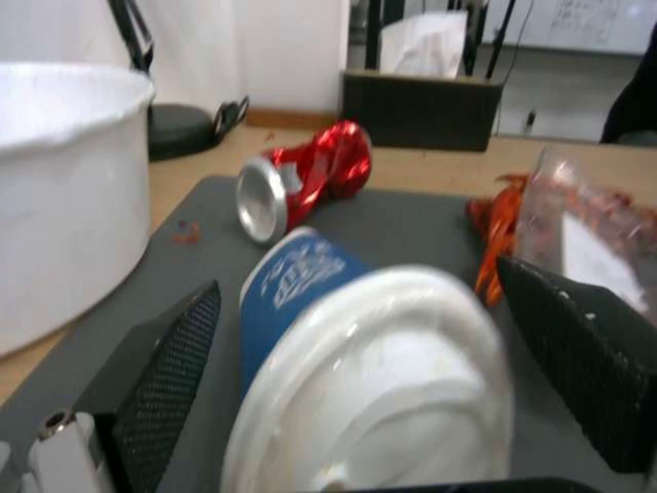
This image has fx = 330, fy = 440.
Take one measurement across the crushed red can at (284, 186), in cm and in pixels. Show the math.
True size ≈ 14.6 cm
Edges: (238, 214), (368, 138)
Size in pixels = √((368 - 238)² + (214 - 138)²) = 151 px
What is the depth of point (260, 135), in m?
0.53
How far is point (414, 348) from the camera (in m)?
0.09
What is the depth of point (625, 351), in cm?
7.1
